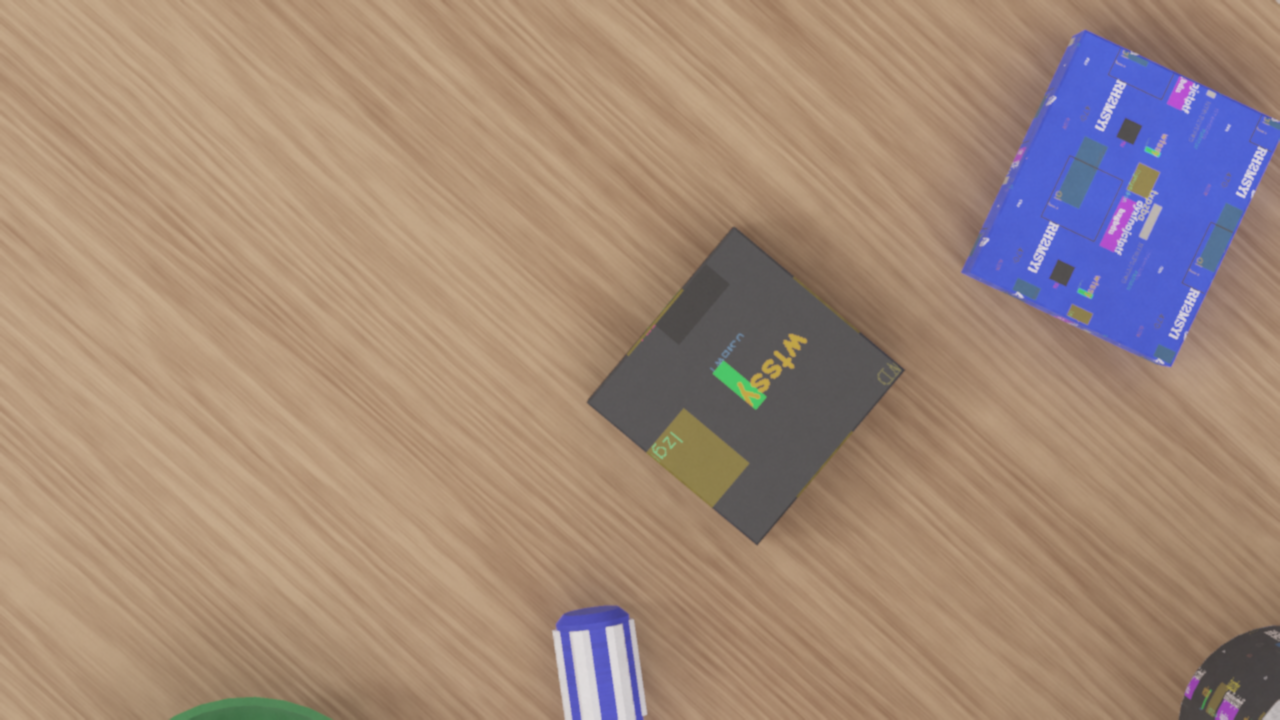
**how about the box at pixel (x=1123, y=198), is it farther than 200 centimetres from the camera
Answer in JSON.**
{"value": false}

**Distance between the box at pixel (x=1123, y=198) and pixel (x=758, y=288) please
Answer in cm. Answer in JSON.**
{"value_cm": 12.8}

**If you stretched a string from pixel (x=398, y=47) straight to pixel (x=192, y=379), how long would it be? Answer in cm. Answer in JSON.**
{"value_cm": 13.7}

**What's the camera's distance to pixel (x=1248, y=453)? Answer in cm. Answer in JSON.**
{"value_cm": 95.1}

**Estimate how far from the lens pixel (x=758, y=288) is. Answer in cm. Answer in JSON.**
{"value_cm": 92.3}

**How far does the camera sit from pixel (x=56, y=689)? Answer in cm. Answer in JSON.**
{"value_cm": 95.4}

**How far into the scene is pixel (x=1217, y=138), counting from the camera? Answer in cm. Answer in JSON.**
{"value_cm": 91.9}

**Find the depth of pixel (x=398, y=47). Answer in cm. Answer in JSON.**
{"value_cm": 94.6}

